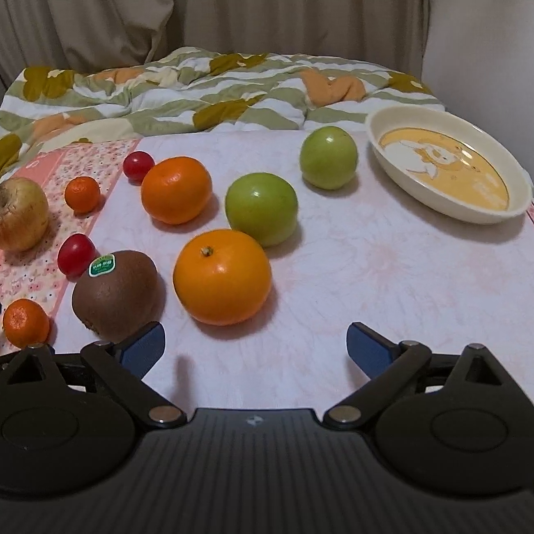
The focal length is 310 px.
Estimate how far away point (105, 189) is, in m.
0.285
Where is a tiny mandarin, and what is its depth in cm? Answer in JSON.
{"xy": [26, 325], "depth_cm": 16.3}
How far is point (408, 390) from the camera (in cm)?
6.8
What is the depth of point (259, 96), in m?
0.792
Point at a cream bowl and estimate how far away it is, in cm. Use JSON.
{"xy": [383, 121], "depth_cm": 30.6}
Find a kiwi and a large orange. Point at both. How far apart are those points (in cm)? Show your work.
Kiwi: pixel (113, 303), depth ≈ 16.2 cm
Large orange: pixel (223, 273), depth ≈ 16.2 cm
Difference in the image plane ≈ 6.7 cm
Depth difference = 16.2 - 16.2 = 0.0 cm
Total distance = √(difference in the image plane² + depth difference²) = √(6.7² + 0.0²) = 6.7 cm
